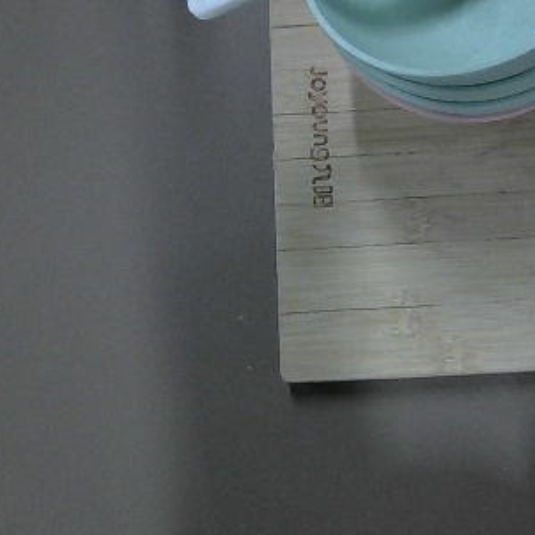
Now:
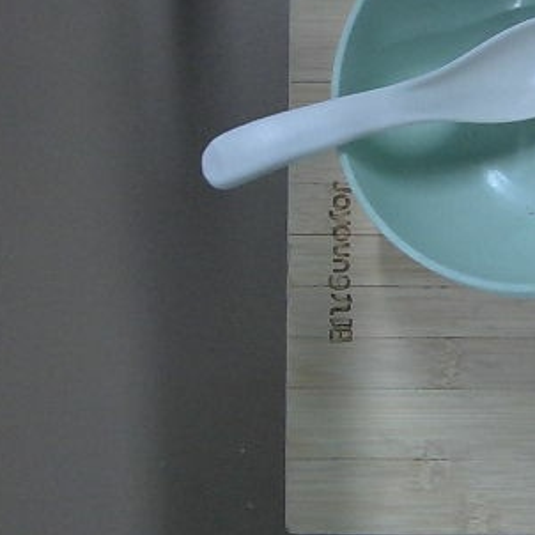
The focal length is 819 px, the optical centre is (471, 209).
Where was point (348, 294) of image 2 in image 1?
[327, 165]
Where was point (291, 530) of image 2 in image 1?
[286, 378]
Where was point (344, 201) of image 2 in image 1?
[321, 83]
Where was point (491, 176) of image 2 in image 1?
[441, 24]
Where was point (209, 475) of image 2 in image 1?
[212, 338]
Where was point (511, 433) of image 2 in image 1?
[479, 278]
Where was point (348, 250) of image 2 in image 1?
[326, 126]
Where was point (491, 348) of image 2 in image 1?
[458, 203]
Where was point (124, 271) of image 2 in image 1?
[131, 162]
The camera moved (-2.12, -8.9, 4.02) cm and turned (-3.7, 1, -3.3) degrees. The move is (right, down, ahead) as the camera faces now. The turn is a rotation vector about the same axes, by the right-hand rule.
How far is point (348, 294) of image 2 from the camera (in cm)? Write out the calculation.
In image 1: (327, 165)
Lens distortion: small
Corrected for the turn = (327, 165) rotated by (3.7, -1, 3.3) degrees = (316, 103)
Parallax in y = 103 − 294 = -191 px
Pixels from centre = 103 − 209 = -106 px
Depth = (focal length × move down − pixels from centre × move ahead) / parallax = (819 × (-8.9) − (-106) × 4.02) / (-191) = (-7289.1 − (-426.12)) / (-191) = -6862.98 / (-191) = 35.9 cm
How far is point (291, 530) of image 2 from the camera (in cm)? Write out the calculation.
In image 1: (286, 378)
Lens distortion: small
Corrected for the turn = (286, 378) rotated by (3.7, -1, 3.3) degrees = (265, 313)
Parallax in y = 313 − 530 = -217 px
Pixels from centre = 313 − 209 = 104 px
Depth = (focal length × move down − pixels from centre × move ahead) / parallax = (819 × (-8.9) − 104 × 4.02) / (-217) = (-7289.1 − 418.08) / (-217) = -7707.18 / (-217) = 35.5 cm
